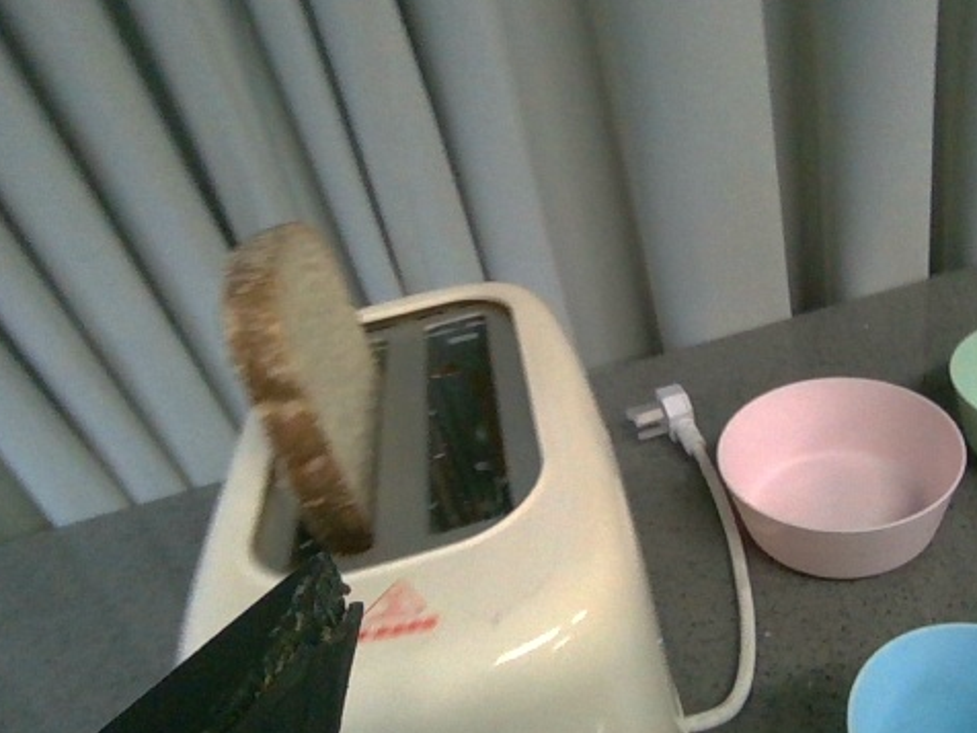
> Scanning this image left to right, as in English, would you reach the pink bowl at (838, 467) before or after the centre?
after
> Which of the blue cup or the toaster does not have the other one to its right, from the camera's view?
the blue cup
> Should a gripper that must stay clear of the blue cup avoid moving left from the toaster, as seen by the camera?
no
